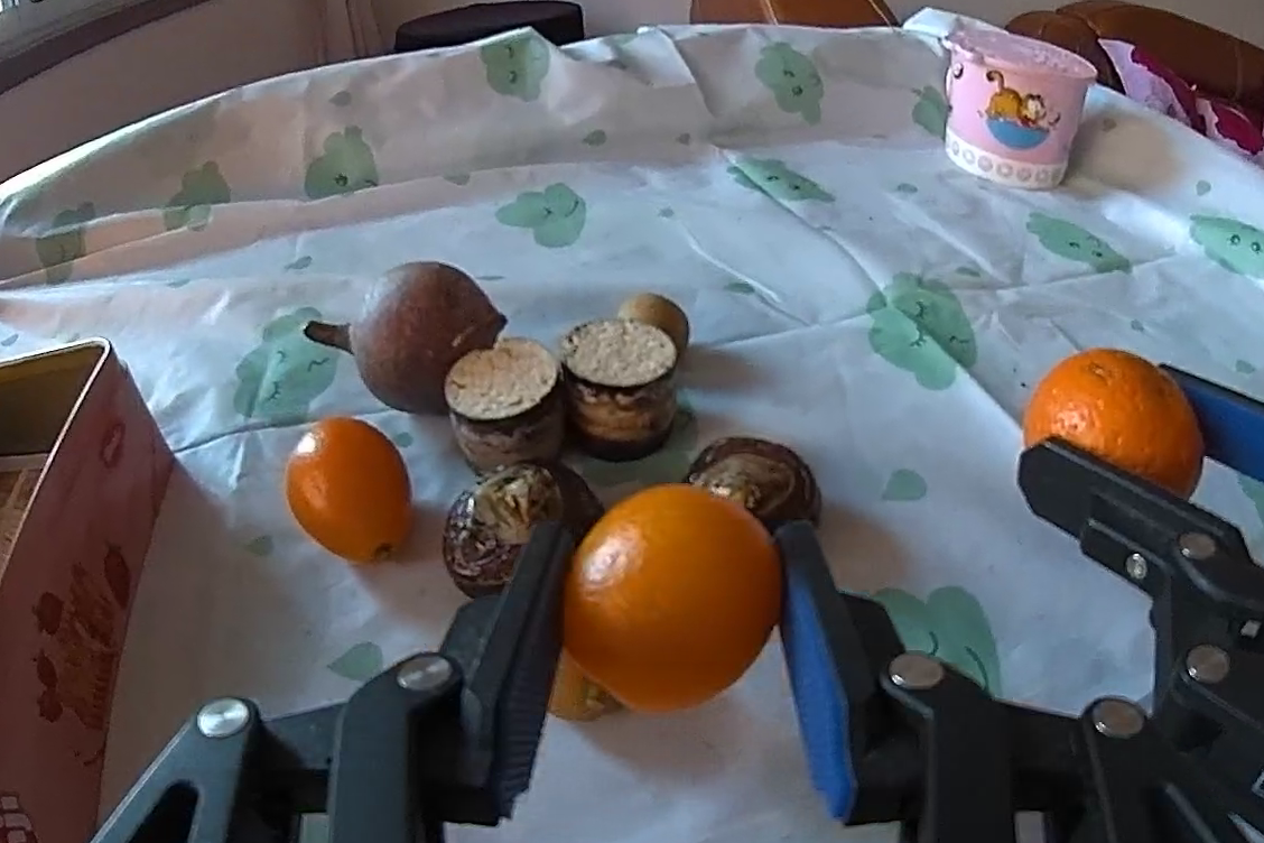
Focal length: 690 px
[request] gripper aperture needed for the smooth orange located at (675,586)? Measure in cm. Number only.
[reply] 3.3
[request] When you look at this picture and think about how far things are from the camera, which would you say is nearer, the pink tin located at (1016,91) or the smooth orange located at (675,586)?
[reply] smooth orange
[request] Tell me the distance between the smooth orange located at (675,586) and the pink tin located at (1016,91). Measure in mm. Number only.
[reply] 376
